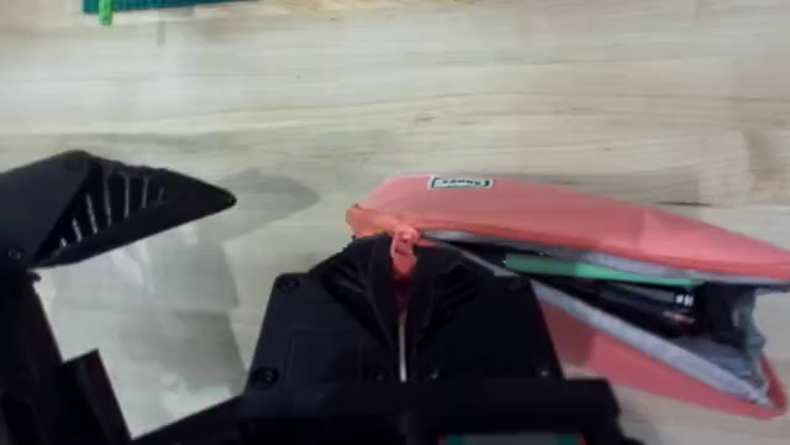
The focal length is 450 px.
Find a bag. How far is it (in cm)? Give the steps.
Pixel: (651, 279)
Edges: (347, 217), (756, 328)
Apparent span = sqrt((756 - 347)^2 + (328 - 217)^2) = 424 px
Actual span ≈ 18.4 cm
Distance from the camera = focal length * actual span / apparent span = 450 * 18.4 / 424 = 19.5 cm
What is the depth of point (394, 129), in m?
0.321
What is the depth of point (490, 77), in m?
0.309
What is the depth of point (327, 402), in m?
0.099
